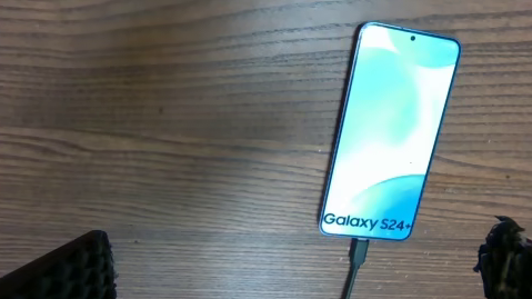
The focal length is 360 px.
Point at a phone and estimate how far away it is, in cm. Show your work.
Pixel: (404, 59)
Edges: (367, 238), (411, 30)
Apparent size = √((411 − 367)² + (238 − 30)²) = 213 px
Actual size ≈ 15.6 cm
Distance = focal length × actual size / apparent size = 360 × 15.6 / 213 = 26.4 cm
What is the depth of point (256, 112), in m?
0.251
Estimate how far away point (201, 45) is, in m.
0.236
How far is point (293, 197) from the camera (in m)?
0.271
